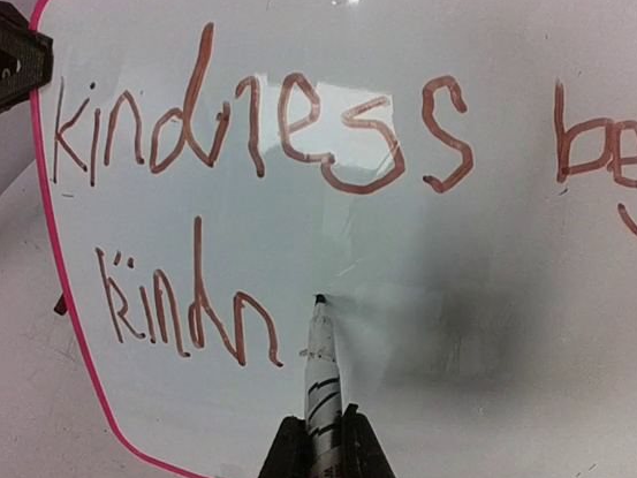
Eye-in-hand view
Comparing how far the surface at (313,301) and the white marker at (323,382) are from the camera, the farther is the surface at (313,301).
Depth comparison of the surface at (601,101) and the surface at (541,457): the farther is the surface at (541,457).
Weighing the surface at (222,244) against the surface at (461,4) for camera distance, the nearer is the surface at (461,4).
